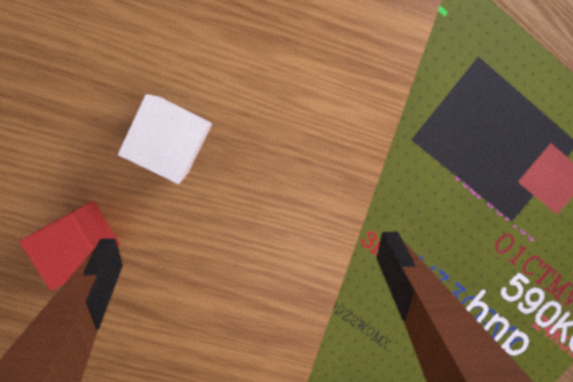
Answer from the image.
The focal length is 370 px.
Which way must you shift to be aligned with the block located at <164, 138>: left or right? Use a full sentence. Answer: In the photo, the block located at <164, 138> is found to the left of the gripper.
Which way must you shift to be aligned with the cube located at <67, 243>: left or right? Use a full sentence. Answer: In the photo, the cube located at <67, 243> is found to the left of the gripper.
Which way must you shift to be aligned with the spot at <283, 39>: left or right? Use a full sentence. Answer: In the photo, the spot at <283, 39> is found to the right of the gripper.
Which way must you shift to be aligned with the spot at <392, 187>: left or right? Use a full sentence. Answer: In the photo, the spot at <392, 187> is found to the right of the gripper.
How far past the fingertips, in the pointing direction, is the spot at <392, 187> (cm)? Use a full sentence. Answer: Depth-wise, along the approach, the spot at <392, 187> lies in front of the fingers by 11.1 cm.
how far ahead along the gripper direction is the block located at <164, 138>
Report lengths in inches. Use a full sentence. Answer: Moving straight along its axis, the tool tip reaches the level of the block located at <164, 138> after 3.4 in.
